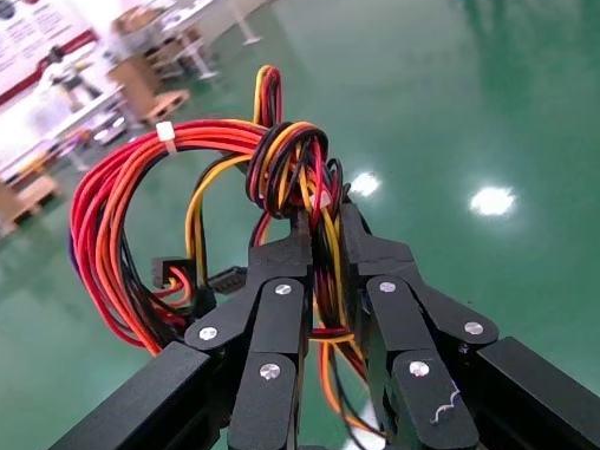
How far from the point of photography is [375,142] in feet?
11.234

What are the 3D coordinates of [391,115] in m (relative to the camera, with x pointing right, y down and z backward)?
(0.637, -0.769, -3.595)

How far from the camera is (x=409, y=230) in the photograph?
255.9 cm

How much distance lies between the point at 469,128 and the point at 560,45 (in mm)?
883

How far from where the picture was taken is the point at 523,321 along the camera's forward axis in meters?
1.828

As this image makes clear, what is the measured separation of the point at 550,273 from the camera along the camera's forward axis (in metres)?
1.937

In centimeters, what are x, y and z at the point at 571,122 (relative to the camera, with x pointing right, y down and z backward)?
(136.2, -51.8, -259.2)

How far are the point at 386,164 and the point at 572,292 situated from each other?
149.9 centimetres

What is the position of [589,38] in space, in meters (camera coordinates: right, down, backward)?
(1.763, -1.137, -3.123)

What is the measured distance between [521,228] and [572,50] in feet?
5.266

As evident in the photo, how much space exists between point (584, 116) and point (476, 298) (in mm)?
1250

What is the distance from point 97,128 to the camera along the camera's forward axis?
7102 mm

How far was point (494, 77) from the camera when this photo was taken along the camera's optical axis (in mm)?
3298

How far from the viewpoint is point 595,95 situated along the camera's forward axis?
2.680 metres

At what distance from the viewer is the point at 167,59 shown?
775.2 centimetres

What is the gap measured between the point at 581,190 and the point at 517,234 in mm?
337

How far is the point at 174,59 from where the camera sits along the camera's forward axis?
774.6cm
